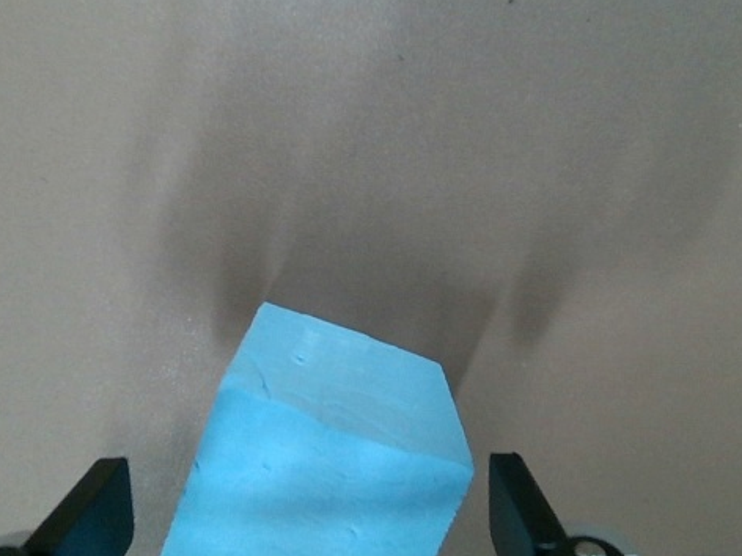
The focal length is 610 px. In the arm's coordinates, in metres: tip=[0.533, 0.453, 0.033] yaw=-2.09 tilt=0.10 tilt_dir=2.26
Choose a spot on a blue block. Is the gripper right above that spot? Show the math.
Blue block: pixel (332, 438)
Where the gripper would land: (311, 465)
Gap right in the image ~ 0.008 m
Gap up in the image ~ 0.026 m
Image right, in the arm's axes = (cos(yaw), sin(yaw)) = (cos(-2.09), sin(-2.09)) = (-0.496, -0.868)
Image up, in the arm's axes = (-sin(yaw), cos(yaw)) = (0.868, -0.496)
Move = gap right * image right + gap up * image up = 0.008 * (-0.496, -0.868) + 0.026 * (0.868, -0.496) = (0.019, -0.020) m
Goal = tip + move = (0.533, 0.453) + (0.019, -0.020) = (0.552, 0.433) m
Distance to move = sqrt(0.019**2 + (-0.020)**2) = 0.028 m
Lined up (within 0.02 m)? 0.028 >= 0.02, so no
